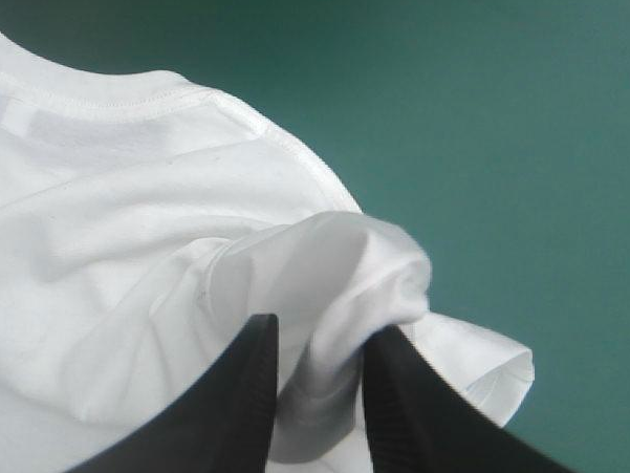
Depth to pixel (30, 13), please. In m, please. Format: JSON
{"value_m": 0.286}
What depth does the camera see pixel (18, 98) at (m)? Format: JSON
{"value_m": 0.261}
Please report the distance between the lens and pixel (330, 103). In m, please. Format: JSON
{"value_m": 0.278}
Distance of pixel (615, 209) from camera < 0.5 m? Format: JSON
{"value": true}
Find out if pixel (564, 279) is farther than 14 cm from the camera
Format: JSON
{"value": true}
